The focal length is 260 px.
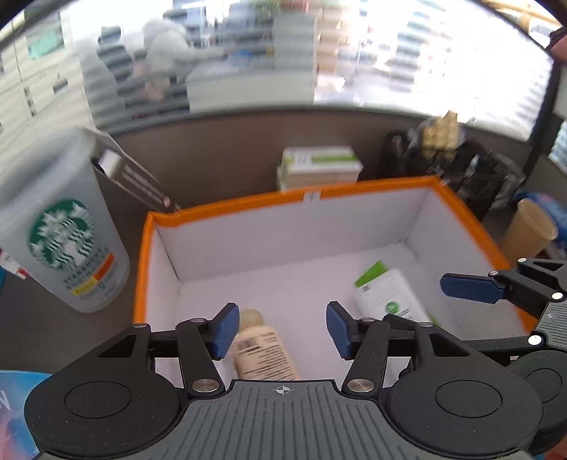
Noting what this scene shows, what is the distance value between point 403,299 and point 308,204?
0.416ft

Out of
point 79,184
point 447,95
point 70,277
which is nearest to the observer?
point 79,184

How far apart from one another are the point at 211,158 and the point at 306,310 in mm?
225

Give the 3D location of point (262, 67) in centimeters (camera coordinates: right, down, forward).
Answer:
(-2.6, -20.4, 25.4)

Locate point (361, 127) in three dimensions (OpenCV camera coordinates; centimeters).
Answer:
(10.3, -15.7, 31.9)

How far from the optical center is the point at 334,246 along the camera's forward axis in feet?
0.95

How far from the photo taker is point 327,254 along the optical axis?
11.85 inches

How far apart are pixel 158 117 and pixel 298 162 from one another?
18.8cm

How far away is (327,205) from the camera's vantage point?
23.8cm

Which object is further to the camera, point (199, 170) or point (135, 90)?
point (199, 170)

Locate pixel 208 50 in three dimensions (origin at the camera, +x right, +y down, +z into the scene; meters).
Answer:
(-0.085, -0.217, 0.228)

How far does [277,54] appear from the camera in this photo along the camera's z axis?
0.803 ft

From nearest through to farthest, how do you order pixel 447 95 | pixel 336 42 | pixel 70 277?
pixel 70 277 < pixel 336 42 < pixel 447 95

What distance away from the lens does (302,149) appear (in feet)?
1.10

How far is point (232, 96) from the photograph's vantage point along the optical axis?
0.909 feet

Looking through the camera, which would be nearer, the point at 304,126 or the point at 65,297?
the point at 65,297

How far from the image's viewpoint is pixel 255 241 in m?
0.25

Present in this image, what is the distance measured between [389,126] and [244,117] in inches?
7.68

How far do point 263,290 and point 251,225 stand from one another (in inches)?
3.09

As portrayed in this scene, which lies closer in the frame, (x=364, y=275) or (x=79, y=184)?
(x=79, y=184)

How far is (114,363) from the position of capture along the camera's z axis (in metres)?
0.06

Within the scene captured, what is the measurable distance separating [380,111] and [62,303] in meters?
0.49

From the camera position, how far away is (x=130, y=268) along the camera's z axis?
292mm
